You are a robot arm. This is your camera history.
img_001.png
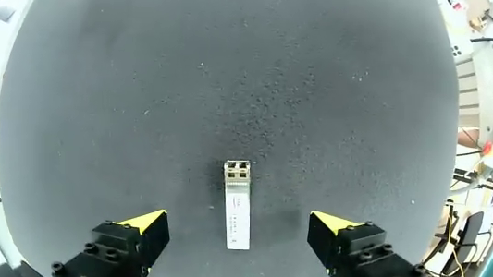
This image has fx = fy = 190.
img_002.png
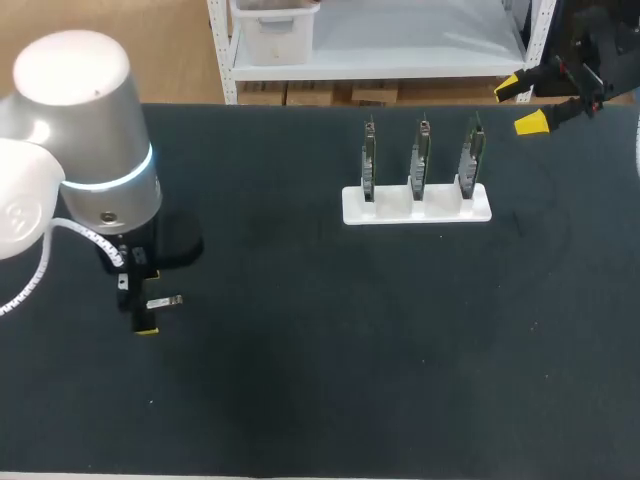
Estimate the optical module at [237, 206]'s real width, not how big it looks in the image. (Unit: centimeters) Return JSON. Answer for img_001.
{"answer_cm": 1.3}
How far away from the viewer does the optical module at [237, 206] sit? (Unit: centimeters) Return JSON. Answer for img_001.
{"answer_cm": 10.4}
